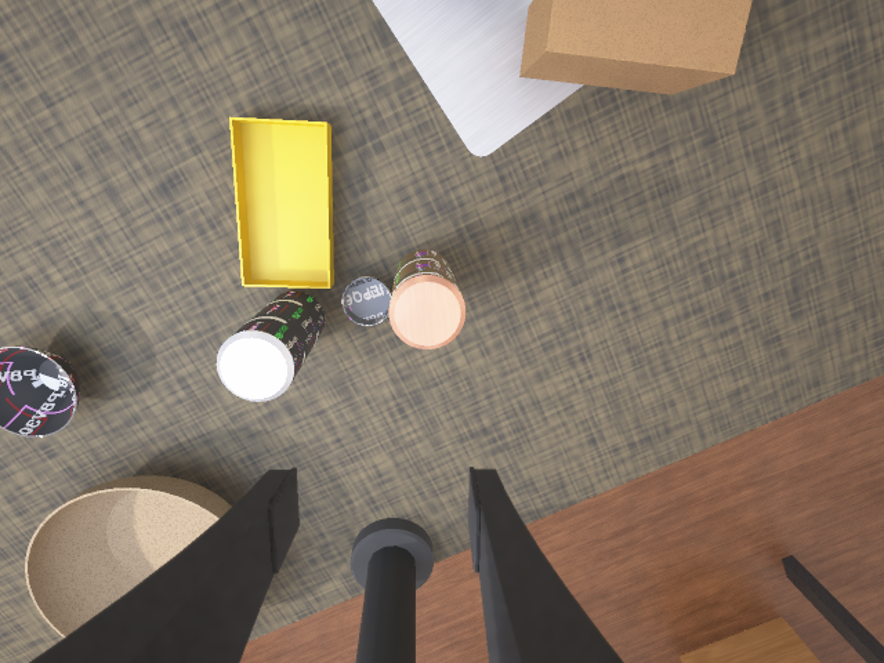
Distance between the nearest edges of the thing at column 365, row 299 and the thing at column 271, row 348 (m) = 0.021
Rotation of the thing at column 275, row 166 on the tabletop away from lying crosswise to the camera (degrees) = 87
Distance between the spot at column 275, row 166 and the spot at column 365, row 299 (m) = 0.138
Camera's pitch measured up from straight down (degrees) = 17
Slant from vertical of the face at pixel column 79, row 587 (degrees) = 31
